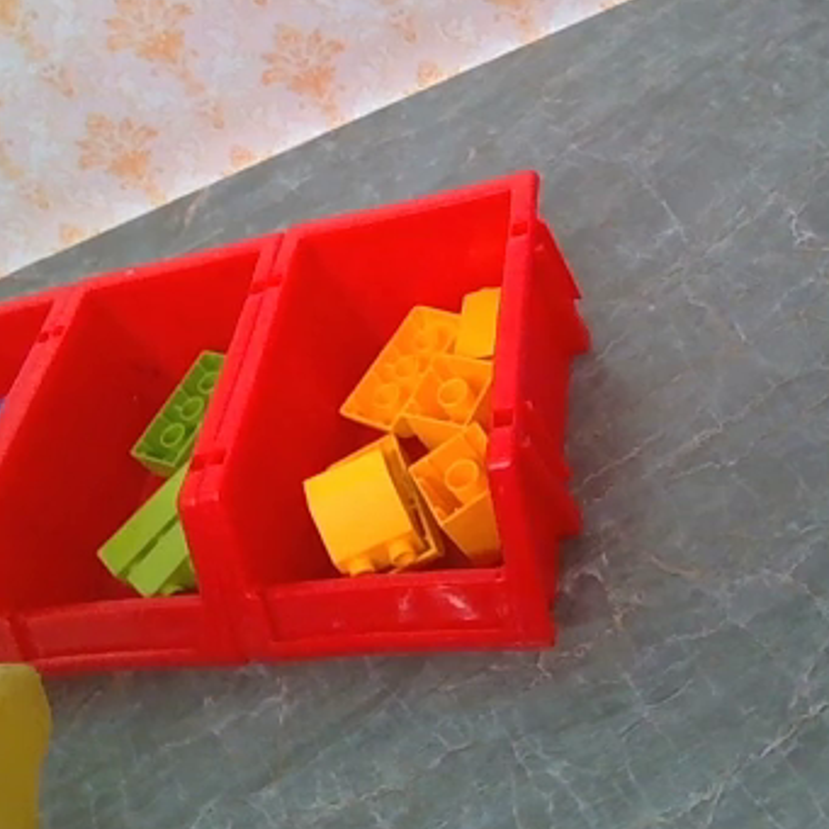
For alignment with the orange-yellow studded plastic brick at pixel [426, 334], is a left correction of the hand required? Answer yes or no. Yes.
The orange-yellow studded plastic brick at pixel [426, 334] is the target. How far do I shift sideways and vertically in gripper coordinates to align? 0.044m left, then 0.102m down.
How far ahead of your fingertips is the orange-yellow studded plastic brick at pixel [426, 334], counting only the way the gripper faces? 0.314m.
